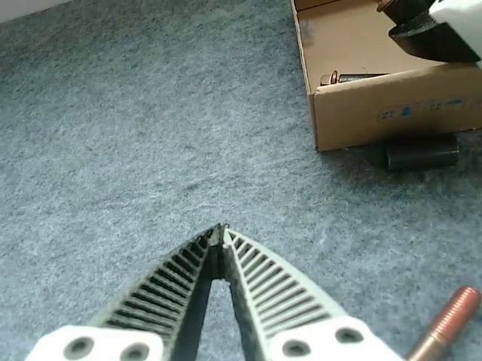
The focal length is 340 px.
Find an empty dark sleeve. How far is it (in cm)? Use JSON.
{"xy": [422, 154], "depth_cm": 17.6}
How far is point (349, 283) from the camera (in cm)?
16.7
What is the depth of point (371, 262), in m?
0.169
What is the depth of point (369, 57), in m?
0.235
